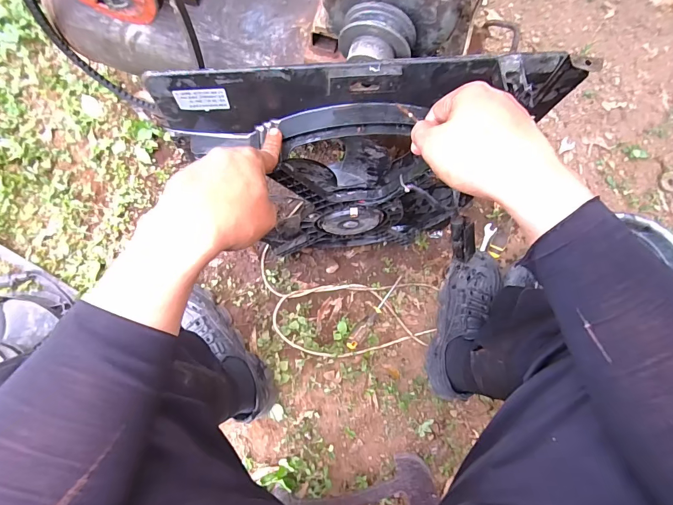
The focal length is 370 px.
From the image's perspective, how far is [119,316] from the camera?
21.7cm

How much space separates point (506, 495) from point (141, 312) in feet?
1.18

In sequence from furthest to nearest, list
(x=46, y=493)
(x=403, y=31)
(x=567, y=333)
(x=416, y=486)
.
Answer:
(x=416, y=486), (x=403, y=31), (x=567, y=333), (x=46, y=493)

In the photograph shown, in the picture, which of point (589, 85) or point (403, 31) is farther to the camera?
point (589, 85)

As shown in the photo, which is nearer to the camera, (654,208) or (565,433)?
(565,433)

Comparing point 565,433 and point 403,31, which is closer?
point 565,433

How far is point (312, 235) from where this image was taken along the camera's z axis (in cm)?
60.7

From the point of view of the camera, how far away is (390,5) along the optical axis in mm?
339

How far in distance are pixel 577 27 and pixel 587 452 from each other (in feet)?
3.01

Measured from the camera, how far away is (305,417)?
0.73m

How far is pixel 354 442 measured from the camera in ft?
2.43

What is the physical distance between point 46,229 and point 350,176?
636 millimetres

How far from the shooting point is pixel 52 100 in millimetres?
745

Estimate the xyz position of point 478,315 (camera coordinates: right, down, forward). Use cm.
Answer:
(27.1, 12.0, 70.0)

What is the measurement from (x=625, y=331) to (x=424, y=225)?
0.47 meters

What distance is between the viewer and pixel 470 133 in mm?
268

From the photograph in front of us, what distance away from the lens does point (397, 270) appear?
0.78 meters

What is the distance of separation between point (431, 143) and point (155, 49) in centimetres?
48.8

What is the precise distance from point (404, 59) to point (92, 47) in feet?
1.69

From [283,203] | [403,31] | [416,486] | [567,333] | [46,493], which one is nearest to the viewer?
[46,493]

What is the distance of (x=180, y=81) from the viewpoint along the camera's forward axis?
1.114 feet

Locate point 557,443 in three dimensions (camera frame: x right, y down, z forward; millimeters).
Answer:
(190, 164, 315)

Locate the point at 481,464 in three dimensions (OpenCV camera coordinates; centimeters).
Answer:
(15.4, 22.6, 39.0)
